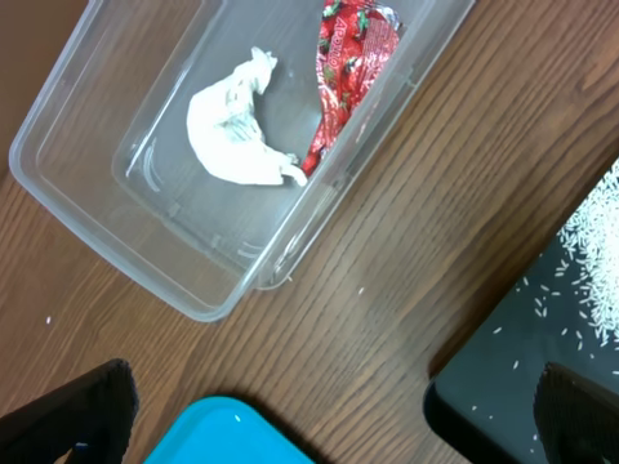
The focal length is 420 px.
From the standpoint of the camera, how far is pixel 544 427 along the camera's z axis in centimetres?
8.8

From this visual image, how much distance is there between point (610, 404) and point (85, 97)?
0.331 meters

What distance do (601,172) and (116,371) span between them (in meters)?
0.330

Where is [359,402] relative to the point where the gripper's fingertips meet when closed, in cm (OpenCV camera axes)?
(3.5, 10.3, 23.9)

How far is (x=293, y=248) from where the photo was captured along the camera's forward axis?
1.126 ft

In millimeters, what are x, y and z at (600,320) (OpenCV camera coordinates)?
(209, 64, 287)

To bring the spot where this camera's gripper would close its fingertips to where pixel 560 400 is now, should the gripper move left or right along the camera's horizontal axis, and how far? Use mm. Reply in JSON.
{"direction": "right", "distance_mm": 46}

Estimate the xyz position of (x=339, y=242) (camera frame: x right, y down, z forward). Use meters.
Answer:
(0.025, 0.009, 0.336)

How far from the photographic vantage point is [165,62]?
35.5cm

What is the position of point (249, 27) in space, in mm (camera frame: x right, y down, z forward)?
(-49, -169, 347)

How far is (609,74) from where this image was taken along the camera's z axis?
287mm

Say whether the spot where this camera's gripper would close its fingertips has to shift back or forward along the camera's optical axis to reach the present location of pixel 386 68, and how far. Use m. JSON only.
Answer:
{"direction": "forward", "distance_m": 0.137}

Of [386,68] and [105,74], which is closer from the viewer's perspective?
[386,68]

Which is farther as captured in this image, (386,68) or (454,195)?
(454,195)

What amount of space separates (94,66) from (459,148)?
0.265 meters

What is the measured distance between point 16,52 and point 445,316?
1.337 ft

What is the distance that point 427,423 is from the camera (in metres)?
0.310

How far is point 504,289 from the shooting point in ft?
1.005

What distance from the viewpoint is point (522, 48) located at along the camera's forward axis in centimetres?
30.1

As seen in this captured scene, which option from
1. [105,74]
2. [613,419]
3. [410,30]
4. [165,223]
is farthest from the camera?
[165,223]

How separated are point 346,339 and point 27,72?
0.356 m

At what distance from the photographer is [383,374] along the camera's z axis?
329 mm

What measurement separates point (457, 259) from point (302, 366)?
0.152 metres

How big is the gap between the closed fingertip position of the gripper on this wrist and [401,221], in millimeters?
243

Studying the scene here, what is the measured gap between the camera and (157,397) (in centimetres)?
37.8

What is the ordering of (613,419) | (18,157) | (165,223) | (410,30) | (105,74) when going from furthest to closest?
(165,223) → (105,74) → (18,157) → (410,30) → (613,419)

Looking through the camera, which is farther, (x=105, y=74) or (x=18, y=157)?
(x=105, y=74)
